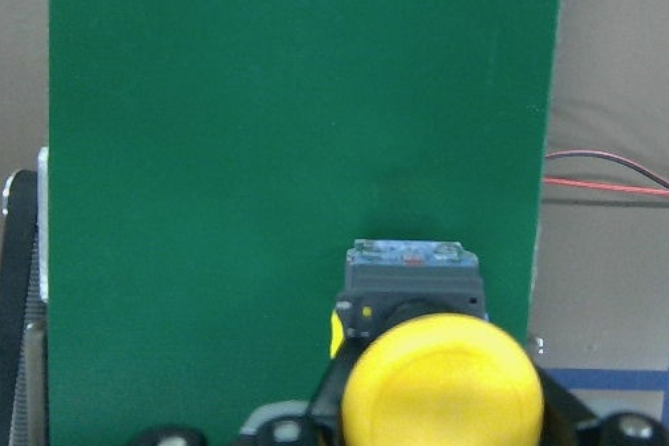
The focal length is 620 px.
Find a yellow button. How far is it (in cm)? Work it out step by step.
Pixel: (445, 392)
Endpoints: (345, 389), (540, 389)
Size in pixels = 540 − 345 = 195 px
True size ≈ 4.0 cm
Depth = focal length × true size / size in pixels = 620 × 4.0 / 195 = 12.7 cm
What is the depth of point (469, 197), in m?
0.19
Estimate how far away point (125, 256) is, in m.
0.19
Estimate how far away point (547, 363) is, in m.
0.28
